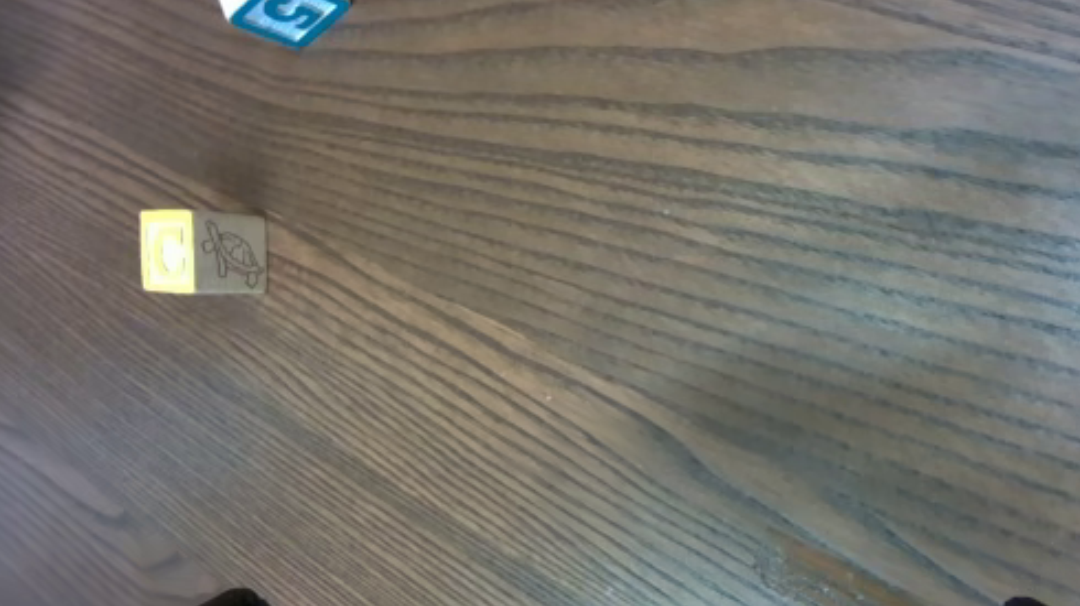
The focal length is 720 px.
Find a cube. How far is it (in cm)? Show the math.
Position in the image: (203, 247)
Endpoints: (204, 212), (204, 291)
Size in pixels = 291 - 212 = 79 px
Physical size ≈ 2.8 cm
Distance = focal length * physical size / size in pixels = 720 * 2.8 / 79 = 25.5 cm
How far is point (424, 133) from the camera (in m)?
0.244
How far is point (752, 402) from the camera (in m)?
0.206
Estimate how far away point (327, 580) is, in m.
0.284
